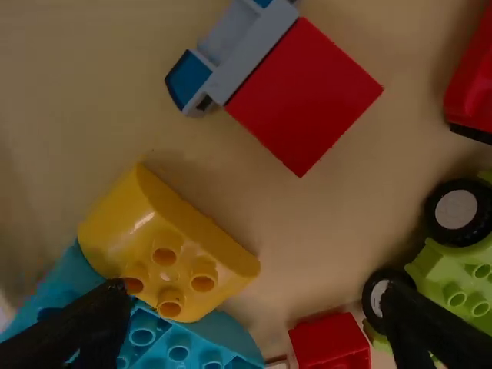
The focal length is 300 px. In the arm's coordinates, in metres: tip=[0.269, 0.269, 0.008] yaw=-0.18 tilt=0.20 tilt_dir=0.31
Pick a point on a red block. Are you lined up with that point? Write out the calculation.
Red block: at (304, 97)
Where the gripper would land: (244, 259)
Error right in the picture ≈ 0.017 m
Error up in the picture ≈ 0.060 m
Picture right, in the arm's axes = (cos(yaw), sin(yaw)) = (cos(-0.18), sin(-0.18)) = (0.984, -0.179)
Picture up, in the arm's axes = (-sin(yaw), cos(yaw)) = (0.179, 0.984)
Move = error right × picture right + error up × picture up = 0.017 × (0.984, -0.179) + 0.060 × (0.179, 0.984) = (0.027, 0.056) m
Target = tip + move = (0.269, 0.269) + (0.027, 0.056) = (0.296, 0.325) m
Distance to move = √(0.027² + 0.056²) = 0.062 m
Lined up (within 0.02 m)? 0.062 ≥ 0.02, so no
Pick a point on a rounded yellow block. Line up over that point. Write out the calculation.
Rounded yellow block: at (172, 222)
Where the gripper would land: (244, 259)
Error right in the picture ≈ -0.024 m
Error up in the picture ≈ 0.020 m
Picture right, in the arm's axes = (cos(yaw), sin(yaw)) = (cos(-0.18), sin(-0.18)) = (0.984, -0.179)
Picture up, in the arm's axes = (-sin(yaw), cos(yaw)) = (0.179, 0.984)
Move = error right × picture right + error up × picture up = -0.024 × (0.984, -0.179) + 0.020 × (0.179, 0.984) = (-0.020, 0.024) m
Target = tip + move = (0.269, 0.269) + (-0.020, 0.024) = (0.249, 0.293) m
Distance to move = √((-0.020)² + 0.024²) = 0.031 m
Lined up already (within 0.02 m)? 0.031 ≥ 0.02, so no
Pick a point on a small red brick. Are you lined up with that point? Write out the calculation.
Small red brick: at (330, 341)
Where the gripper would land: (244, 259)
Error right in the picture ≈ 0.040 m
Error up in the picture ≈ -0.052 m
Picture right, in the arm's axes = (cos(yaw), sin(yaw)) = (cos(-0.18), sin(-0.18)) = (0.984, -0.179)
Picture up, in the arm's axes = (-sin(yaw), cos(yaw)) = (0.179, 0.984)
Move = error right × picture right + error up × picture up = 0.040 × (0.984, -0.179) + (-0.052) × (0.179, 0.984) = (0.030, -0.058) m
Target = tip + move = (0.269, 0.269) + (0.030, -0.058) = (0.299, 0.211) m
Distance to move = √(0.030² + (-0.058)²) = 0.065 m
Lined up (within 0.02 m)? 0.065 ≥ 0.02, so no
